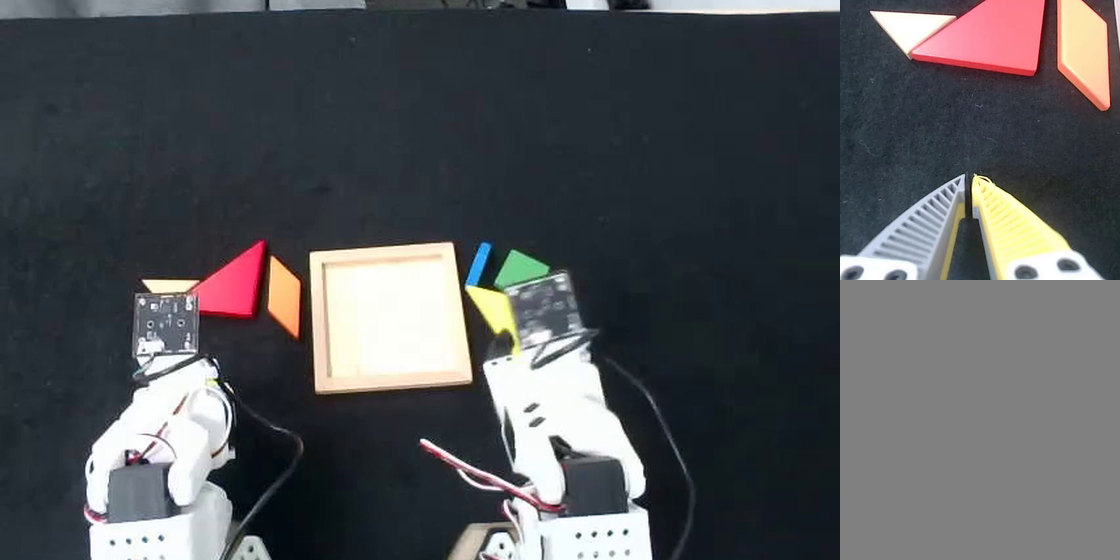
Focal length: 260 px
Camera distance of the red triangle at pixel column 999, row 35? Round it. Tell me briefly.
About 15 cm.
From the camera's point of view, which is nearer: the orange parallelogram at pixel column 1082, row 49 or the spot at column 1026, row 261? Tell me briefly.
The spot at column 1026, row 261 is nearer.
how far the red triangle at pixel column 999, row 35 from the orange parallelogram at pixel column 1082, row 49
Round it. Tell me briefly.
5 cm or so.
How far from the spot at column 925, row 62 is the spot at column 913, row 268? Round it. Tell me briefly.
Roughly 11 cm.
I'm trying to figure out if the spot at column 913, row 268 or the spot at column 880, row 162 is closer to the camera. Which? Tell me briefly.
Should be the spot at column 913, row 268.
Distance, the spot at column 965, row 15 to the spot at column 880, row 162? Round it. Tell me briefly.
Roughly 10 cm in a straight line.
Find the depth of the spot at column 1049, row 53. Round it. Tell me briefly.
Close to 15 cm.
